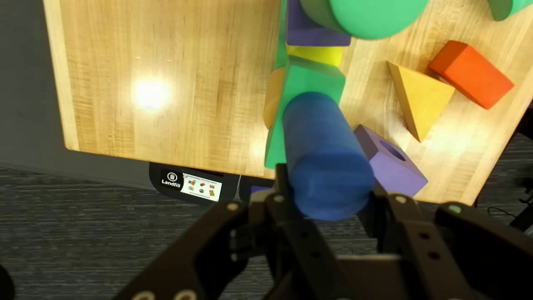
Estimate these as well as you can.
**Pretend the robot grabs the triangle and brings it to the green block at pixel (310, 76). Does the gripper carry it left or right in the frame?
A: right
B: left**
B

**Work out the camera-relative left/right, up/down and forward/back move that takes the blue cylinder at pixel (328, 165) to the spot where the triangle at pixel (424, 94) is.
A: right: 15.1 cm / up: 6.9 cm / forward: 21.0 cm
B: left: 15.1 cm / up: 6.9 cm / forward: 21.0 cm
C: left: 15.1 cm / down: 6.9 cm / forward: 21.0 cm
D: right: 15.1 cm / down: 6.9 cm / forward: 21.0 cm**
A

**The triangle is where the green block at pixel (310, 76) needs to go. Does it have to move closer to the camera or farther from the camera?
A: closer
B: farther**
B

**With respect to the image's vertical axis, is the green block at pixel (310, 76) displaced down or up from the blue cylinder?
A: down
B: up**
B

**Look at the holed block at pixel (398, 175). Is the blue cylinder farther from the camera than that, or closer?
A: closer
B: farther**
A

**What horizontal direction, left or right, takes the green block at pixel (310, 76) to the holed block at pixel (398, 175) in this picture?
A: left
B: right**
B

